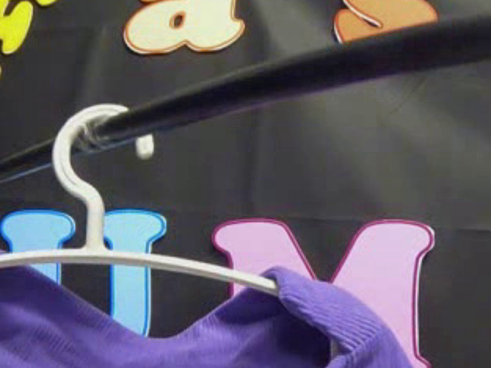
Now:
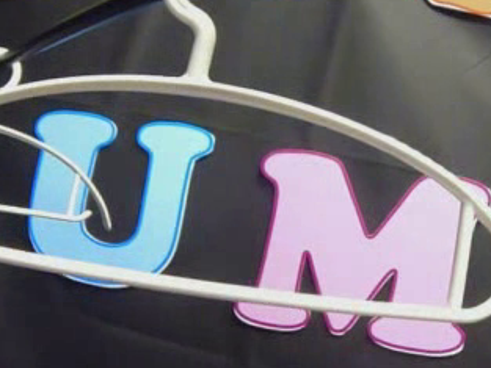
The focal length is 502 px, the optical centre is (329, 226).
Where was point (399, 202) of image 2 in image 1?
[345, 254]
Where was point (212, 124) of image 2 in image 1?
[161, 206]
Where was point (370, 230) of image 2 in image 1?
[323, 284]
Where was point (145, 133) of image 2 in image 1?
hidden
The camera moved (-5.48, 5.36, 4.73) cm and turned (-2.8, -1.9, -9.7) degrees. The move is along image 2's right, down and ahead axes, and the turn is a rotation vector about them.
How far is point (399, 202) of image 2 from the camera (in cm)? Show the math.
In image 1: (345, 254)
Lens distortion: small
With the camera's turn undone = (345, 254) rotated by (2.8, 1.9, 9.7) degrees = (359, 233)
Shift in x = 359 − 399 = -40 px
Pixels from centre = 359 − 329 = 30 px
Depth = (focal length × move right − pixels from centre × move ahead) / shift = (502 × (-5.48) − 30 × 4.73) / (-40) = (-2750.96 − 141.9) / (-40) = -2892.86 / (-40) = 72.3 cm
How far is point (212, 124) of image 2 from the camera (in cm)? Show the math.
In image 1: (161, 206)
Lens distortion: too large to triangulate
Estimated depth ≈ 73.7 cm
